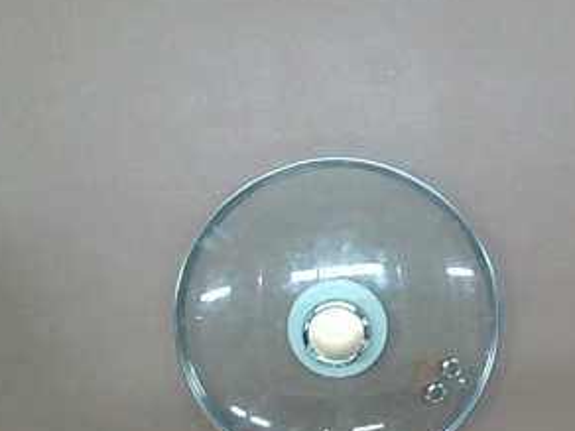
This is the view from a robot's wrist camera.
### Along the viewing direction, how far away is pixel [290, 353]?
56.5 cm

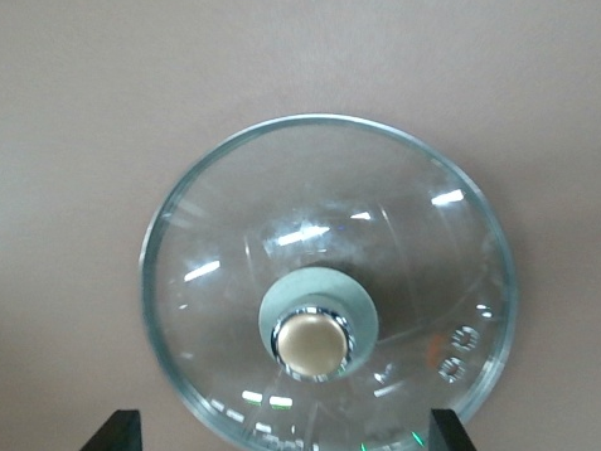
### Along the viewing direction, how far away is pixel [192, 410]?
33.5 cm

